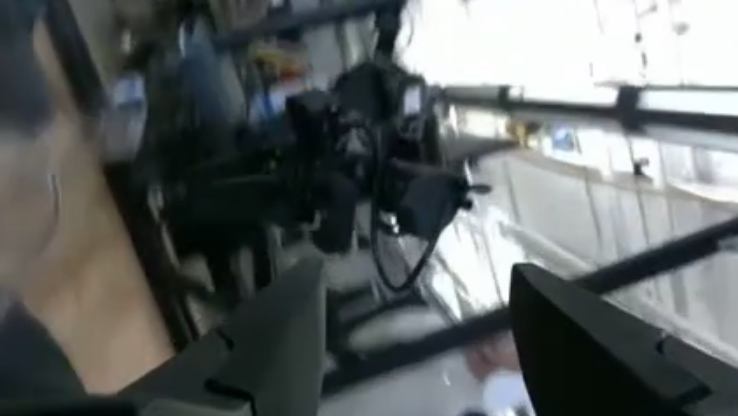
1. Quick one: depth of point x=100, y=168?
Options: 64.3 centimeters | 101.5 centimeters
64.3 centimeters
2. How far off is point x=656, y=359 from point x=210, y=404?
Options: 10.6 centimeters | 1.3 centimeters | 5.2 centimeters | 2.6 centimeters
5.2 centimeters
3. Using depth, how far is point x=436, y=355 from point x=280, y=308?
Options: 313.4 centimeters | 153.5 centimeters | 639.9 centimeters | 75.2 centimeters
75.2 centimeters
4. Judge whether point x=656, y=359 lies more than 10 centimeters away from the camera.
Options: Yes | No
No
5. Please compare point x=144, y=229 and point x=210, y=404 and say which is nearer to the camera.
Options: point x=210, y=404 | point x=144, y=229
point x=210, y=404
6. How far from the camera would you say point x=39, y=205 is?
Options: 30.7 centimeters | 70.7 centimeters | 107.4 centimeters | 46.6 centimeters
46.6 centimeters
